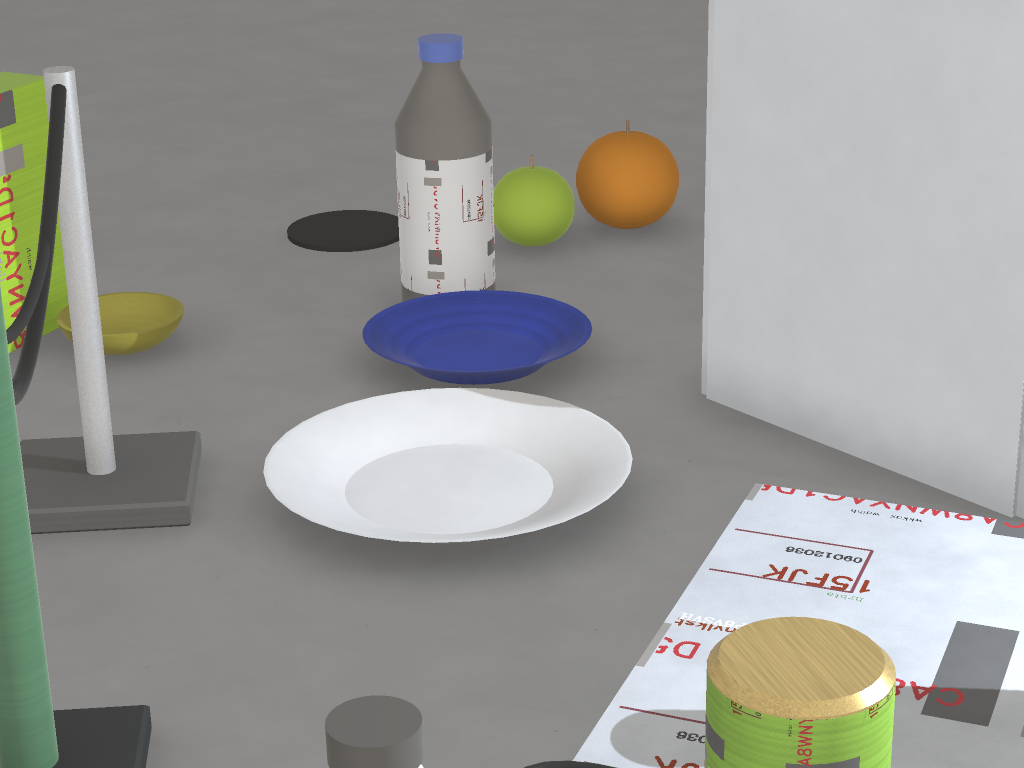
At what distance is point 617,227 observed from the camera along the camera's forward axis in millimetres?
1531

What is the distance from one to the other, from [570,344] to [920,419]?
0.260 metres

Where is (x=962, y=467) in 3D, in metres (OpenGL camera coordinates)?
(0.245, -0.045, -1.089)

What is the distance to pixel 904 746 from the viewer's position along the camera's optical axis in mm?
869

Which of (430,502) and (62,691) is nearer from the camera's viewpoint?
(62,691)

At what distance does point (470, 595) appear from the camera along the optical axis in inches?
39.49

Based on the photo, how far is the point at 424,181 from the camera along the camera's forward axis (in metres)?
1.337

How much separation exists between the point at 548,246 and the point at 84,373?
1.653ft

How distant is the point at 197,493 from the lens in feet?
3.670

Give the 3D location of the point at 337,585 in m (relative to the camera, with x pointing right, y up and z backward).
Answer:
(-0.089, -0.102, -1.015)

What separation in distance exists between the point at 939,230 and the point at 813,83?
0.111m

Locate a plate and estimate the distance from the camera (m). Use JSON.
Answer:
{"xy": [477, 334], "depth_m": 1.327}

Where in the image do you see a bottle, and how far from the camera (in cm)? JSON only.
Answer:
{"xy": [444, 177], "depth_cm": 133.3}

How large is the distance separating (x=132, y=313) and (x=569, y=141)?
21.38 inches

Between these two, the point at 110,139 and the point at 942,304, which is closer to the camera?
the point at 942,304

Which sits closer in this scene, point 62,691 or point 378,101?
point 62,691

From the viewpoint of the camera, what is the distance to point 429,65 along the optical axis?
1.327 metres

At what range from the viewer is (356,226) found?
1546mm

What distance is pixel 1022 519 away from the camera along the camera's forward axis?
1070 millimetres
